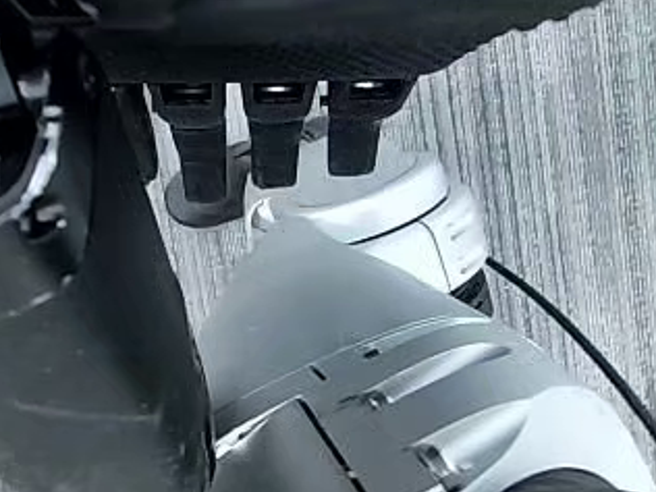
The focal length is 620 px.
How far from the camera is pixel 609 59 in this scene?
548 mm

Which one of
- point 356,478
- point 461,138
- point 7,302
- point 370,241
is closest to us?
point 7,302

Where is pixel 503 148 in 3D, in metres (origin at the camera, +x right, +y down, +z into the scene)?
(0.142, -0.080, 0.551)

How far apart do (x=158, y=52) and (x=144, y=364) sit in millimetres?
33

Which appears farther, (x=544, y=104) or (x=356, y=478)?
(x=544, y=104)

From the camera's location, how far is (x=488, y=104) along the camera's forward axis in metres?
0.55

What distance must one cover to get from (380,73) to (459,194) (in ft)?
0.78

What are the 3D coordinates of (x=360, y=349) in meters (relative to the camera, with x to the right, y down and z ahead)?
(0.007, 0.024, 0.149)

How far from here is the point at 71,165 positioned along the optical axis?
50mm

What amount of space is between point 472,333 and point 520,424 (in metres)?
0.03

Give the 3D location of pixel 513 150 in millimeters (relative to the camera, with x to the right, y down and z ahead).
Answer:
(150, -78, 552)

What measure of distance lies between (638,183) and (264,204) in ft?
1.26

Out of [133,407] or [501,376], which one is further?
[501,376]

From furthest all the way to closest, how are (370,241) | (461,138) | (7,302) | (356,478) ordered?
(461,138) > (370,241) > (356,478) > (7,302)

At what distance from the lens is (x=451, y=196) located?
1.014ft

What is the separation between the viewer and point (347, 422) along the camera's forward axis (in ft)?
0.42

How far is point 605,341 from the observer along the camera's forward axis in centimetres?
56.9

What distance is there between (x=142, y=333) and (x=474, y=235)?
0.26 metres

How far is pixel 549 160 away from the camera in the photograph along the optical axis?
55.3 centimetres

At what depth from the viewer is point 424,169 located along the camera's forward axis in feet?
0.99

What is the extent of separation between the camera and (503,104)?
548 mm

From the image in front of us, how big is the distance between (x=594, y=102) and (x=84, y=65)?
558 mm

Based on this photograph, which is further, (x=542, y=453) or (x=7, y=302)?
(x=542, y=453)
